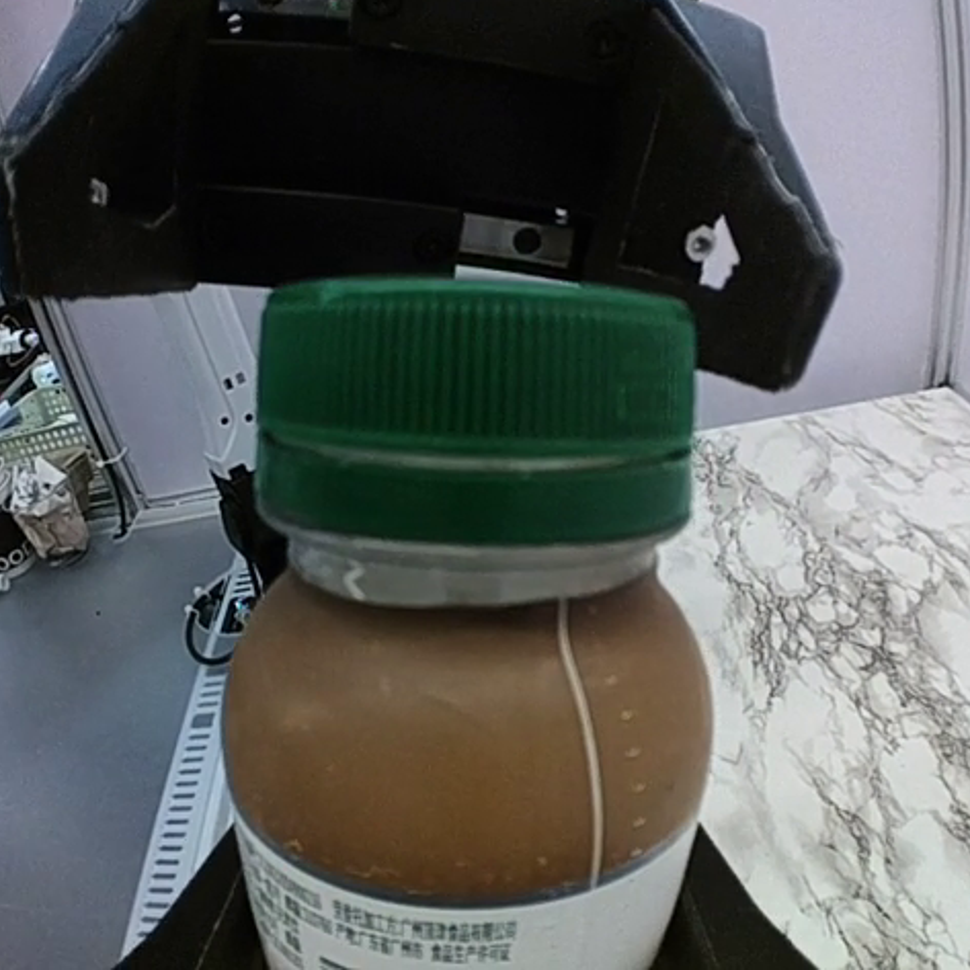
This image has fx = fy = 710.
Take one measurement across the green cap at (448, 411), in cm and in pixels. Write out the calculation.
Real size: about 3.5 cm
Opposite edges: (258, 403), (691, 422)
Size in the image = sqrt((691 - 258)^2 + (422 - 403)^2) = 433 px
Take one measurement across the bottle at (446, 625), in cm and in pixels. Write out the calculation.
Real size: about 4.0 cm
Opposite edges: (249, 625), (688, 625)
Size in the image = 688 - 249 = 439 px
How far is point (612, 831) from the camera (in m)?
0.05
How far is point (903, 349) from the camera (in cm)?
73.5
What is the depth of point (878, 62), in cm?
56.6
